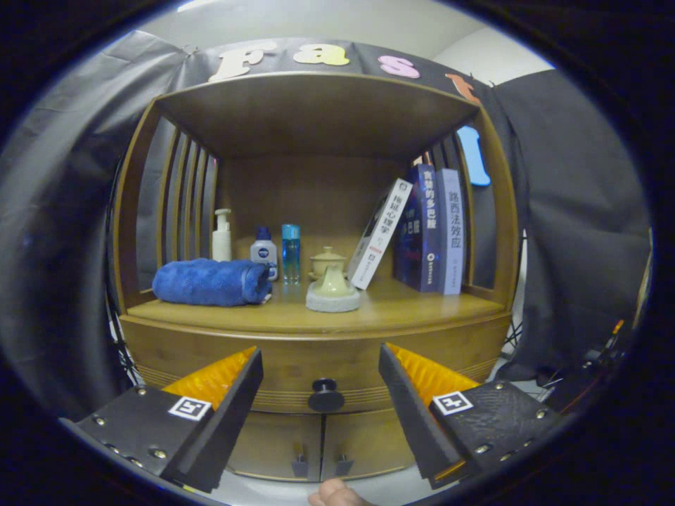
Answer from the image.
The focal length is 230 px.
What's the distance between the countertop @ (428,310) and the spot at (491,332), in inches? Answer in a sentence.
A string stretched from the countertop @ (428,310) to the spot at (491,332) would measure 4.1in.
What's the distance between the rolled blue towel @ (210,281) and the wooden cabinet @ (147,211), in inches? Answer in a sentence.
A string stretched from the rolled blue towel @ (210,281) to the wooden cabinet @ (147,211) would measure 20.0in.
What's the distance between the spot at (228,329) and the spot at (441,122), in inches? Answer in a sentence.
A string stretched from the spot at (228,329) to the spot at (441,122) would measure 20.7in.
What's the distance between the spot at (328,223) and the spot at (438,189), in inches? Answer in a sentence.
A string stretched from the spot at (328,223) to the spot at (438,189) would measure 11.6in.
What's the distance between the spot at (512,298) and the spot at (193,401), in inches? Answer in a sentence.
A string stretched from the spot at (512,298) to the spot at (193,401) would measure 14.7in.
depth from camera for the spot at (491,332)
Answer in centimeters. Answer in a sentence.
The spot at (491,332) sits 24.7cm from the camera.
